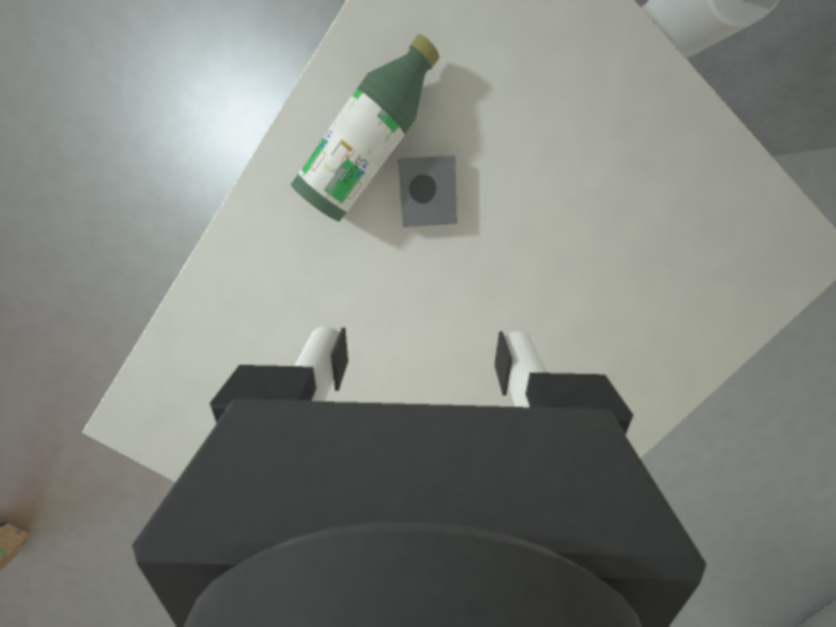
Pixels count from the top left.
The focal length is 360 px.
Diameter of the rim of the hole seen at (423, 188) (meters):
0.03 meters
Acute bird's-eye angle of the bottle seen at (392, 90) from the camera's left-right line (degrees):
51°
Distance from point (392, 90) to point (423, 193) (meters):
0.12 meters
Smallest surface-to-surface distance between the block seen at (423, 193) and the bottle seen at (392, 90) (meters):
0.01 meters
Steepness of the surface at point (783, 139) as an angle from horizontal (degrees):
90°
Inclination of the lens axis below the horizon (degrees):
73°
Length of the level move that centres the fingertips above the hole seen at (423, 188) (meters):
0.07 meters
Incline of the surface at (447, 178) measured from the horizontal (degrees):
0°
